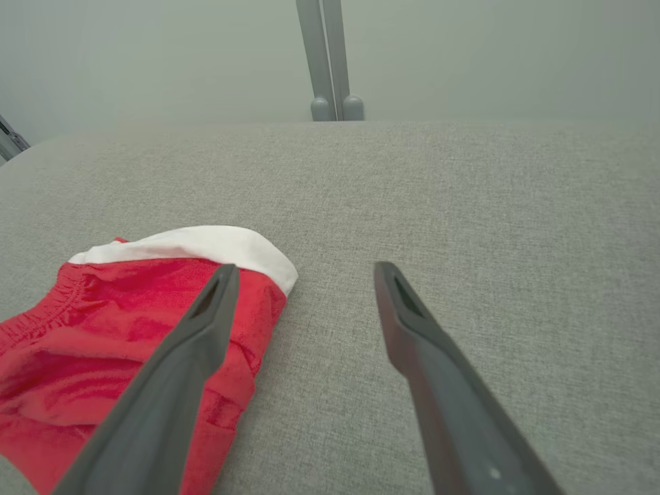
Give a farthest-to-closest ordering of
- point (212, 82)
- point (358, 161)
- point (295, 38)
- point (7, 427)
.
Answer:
point (212, 82) → point (295, 38) → point (358, 161) → point (7, 427)

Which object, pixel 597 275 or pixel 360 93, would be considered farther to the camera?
pixel 360 93

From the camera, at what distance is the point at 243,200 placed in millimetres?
293

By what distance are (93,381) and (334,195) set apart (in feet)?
0.677

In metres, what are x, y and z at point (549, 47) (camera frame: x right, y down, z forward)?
(0.337, -0.308, 0.543)

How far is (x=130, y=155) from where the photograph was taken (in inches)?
15.50

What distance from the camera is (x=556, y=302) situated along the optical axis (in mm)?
200

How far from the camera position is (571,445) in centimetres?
15.8

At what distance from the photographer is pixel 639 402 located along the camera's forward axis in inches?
6.48

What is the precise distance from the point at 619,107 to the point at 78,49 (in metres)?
1.085

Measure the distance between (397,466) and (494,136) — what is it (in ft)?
0.935

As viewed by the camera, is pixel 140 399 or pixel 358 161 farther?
pixel 358 161

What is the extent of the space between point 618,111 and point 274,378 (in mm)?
711

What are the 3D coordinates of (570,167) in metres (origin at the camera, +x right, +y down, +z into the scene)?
(0.182, -0.061, 0.274)

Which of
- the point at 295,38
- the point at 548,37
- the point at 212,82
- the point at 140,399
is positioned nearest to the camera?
the point at 140,399

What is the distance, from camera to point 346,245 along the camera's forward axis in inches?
9.60

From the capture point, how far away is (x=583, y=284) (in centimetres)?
20.5

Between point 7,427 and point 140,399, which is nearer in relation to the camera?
point 140,399

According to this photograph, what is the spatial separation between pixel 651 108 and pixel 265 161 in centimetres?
64.4

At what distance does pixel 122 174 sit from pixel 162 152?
5.4 centimetres

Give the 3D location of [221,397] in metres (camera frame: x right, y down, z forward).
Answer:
(-0.053, 0.073, 0.158)

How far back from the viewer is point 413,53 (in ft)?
1.940

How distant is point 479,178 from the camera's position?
276 millimetres
